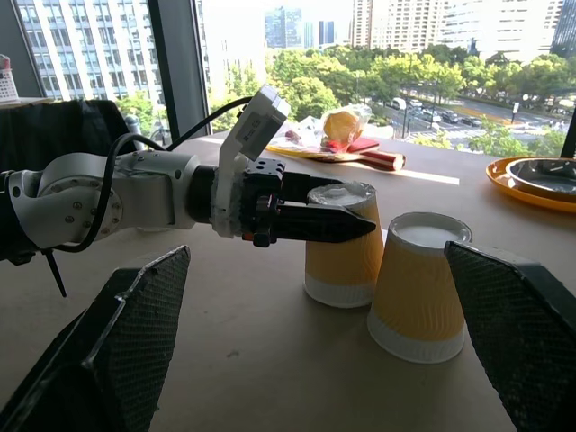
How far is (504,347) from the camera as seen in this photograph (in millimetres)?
75

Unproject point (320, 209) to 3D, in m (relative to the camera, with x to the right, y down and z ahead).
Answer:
(0.026, -0.006, 0.256)

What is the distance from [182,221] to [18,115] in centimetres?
104.2

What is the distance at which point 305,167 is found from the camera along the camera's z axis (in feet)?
2.062

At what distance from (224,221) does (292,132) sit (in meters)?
0.518

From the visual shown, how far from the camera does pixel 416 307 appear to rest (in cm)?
23.3

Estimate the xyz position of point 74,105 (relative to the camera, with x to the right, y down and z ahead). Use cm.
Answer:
(-63.1, -34.0, 107.4)

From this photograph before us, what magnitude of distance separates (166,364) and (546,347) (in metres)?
0.078

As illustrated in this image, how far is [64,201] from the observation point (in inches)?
9.65

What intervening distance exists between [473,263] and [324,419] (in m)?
0.164

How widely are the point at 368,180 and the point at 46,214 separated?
433mm

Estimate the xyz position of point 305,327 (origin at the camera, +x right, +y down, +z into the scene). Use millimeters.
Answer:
(17, 84, 279)

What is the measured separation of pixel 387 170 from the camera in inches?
23.52

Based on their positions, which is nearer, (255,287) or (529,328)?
(529,328)

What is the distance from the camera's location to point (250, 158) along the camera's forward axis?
0.252 m

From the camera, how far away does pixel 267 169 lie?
10.44 inches

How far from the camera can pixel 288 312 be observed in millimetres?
295

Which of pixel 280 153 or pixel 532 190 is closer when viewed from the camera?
pixel 532 190

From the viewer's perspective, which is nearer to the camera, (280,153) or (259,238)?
(259,238)

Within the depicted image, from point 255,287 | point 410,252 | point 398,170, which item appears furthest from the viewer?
point 398,170

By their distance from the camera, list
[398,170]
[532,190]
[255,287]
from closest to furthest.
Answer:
[255,287] → [532,190] → [398,170]

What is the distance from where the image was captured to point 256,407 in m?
0.219
